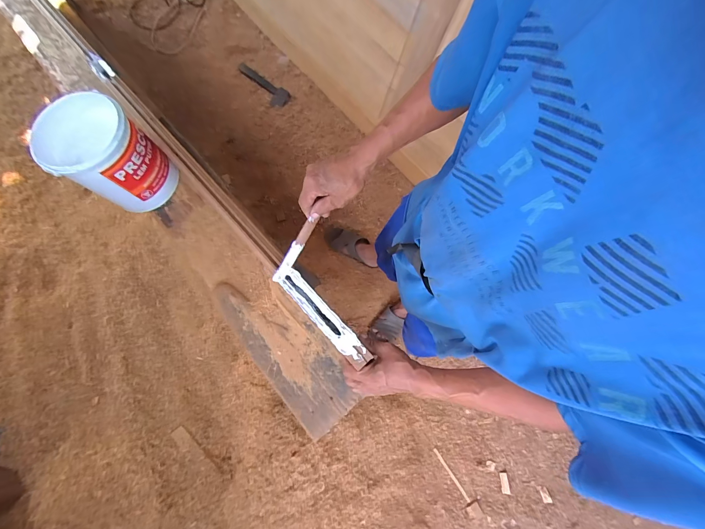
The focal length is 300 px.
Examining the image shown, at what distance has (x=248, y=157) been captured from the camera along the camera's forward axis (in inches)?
57.11

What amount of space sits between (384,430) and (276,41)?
1.88 meters

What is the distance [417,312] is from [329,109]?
1285mm

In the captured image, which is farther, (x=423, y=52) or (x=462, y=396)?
(x=423, y=52)

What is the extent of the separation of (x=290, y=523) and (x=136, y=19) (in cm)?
230.8

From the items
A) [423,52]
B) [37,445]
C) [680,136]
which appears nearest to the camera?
[680,136]

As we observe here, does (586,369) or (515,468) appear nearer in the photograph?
(586,369)

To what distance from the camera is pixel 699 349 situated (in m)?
0.17

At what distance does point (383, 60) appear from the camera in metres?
1.16

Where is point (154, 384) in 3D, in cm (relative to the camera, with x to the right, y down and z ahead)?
(-53.6, 32.6, 81.3)

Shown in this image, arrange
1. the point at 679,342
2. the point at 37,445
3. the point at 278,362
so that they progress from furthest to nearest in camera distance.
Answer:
the point at 37,445 → the point at 278,362 → the point at 679,342

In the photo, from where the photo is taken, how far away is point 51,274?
0.80 meters

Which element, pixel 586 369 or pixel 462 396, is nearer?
pixel 586 369

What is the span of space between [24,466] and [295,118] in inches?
60.23

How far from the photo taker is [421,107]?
0.42 metres

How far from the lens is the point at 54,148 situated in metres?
0.57

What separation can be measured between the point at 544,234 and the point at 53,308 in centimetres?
108.0

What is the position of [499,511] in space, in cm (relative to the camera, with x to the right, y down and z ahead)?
(56.6, 94.7, 115.1)

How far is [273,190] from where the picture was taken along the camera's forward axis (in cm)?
144.7

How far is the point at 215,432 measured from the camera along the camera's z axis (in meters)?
0.86

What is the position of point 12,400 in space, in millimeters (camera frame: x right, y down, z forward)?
(-810, 324, 715)

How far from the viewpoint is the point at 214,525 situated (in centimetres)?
78.1

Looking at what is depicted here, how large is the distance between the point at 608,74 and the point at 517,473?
1.47m
